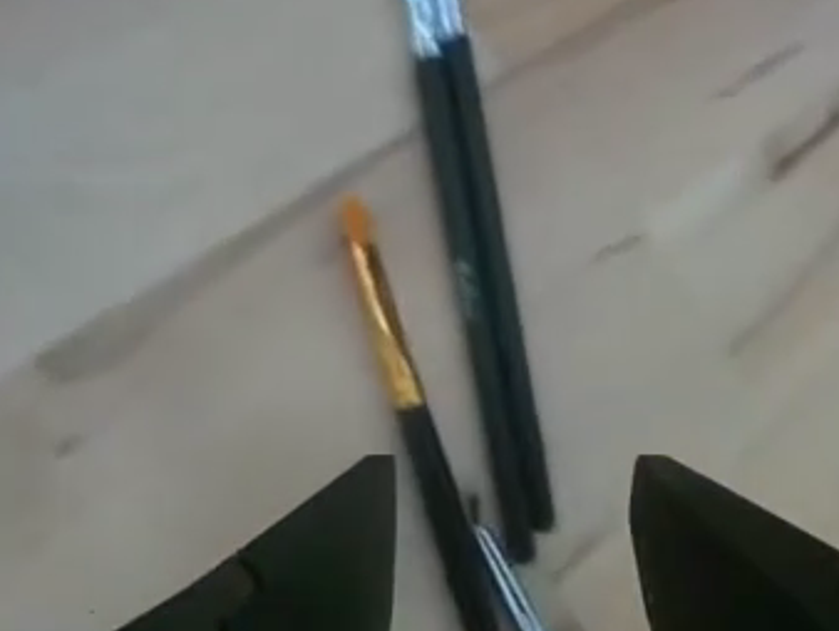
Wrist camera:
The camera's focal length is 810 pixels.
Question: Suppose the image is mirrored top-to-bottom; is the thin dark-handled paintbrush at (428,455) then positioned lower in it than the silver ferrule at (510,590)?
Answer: yes

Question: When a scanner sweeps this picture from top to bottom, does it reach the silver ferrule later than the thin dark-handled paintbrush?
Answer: yes

